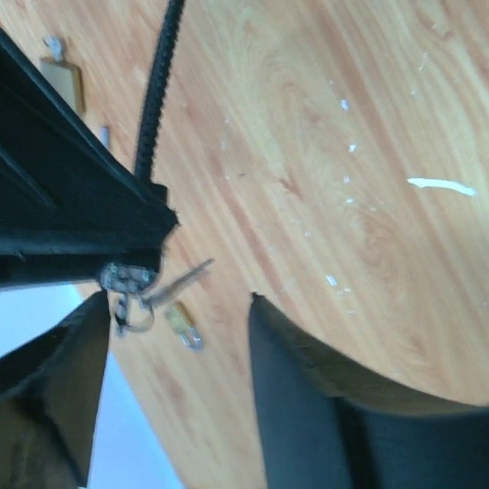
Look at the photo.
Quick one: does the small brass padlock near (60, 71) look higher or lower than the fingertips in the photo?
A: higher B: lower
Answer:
A
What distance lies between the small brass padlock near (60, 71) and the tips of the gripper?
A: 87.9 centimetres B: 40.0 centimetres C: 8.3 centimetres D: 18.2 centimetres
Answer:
B
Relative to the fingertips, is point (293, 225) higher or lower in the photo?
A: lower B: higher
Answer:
B
